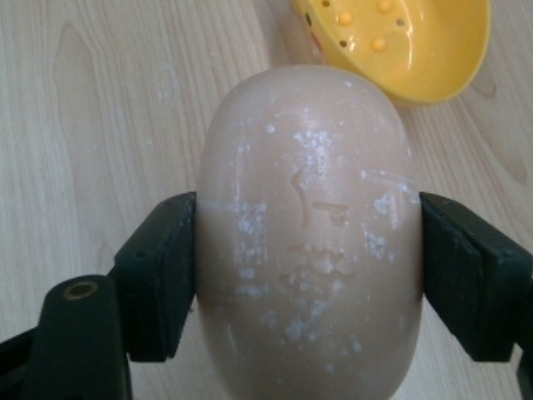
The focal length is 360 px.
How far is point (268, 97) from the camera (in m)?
0.083
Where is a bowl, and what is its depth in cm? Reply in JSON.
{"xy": [408, 45], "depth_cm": 17.2}
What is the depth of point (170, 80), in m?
0.201
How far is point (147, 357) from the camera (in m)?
0.069
